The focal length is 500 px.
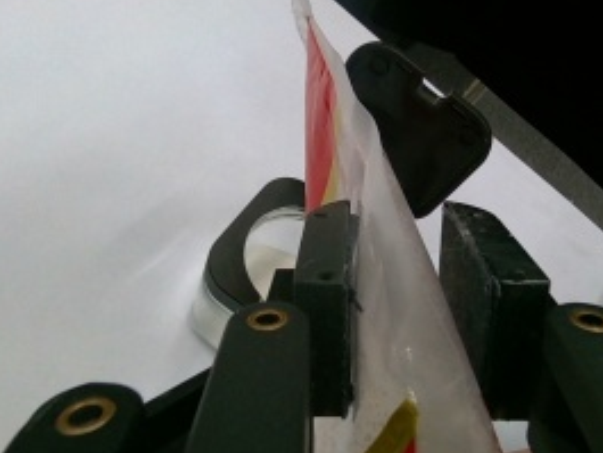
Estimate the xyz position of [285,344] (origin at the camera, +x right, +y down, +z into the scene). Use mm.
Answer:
(-2, 17, 69)

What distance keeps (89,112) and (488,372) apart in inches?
12.38

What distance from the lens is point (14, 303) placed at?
26.6cm

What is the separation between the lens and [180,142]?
0.339m

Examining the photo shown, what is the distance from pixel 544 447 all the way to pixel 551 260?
0.365 m

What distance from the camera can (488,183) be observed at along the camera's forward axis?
1.341ft

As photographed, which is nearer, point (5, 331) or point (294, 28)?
point (5, 331)

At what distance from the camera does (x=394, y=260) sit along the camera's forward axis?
8.7 cm

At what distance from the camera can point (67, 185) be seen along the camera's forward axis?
30.3cm

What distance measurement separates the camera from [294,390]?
0.199ft

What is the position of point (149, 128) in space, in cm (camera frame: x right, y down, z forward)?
(-9.9, -6.4, 33.6)

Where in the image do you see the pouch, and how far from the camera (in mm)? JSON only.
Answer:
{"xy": [390, 294], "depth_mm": 83}

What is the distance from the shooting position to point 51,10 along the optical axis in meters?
0.355

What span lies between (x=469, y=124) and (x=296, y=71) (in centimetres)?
22.7

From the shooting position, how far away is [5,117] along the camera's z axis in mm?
310

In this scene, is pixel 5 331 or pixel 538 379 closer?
pixel 538 379

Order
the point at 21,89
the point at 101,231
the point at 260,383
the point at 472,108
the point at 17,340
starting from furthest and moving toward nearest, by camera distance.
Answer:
the point at 21,89 → the point at 101,231 → the point at 17,340 → the point at 472,108 → the point at 260,383

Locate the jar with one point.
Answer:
(253, 260)
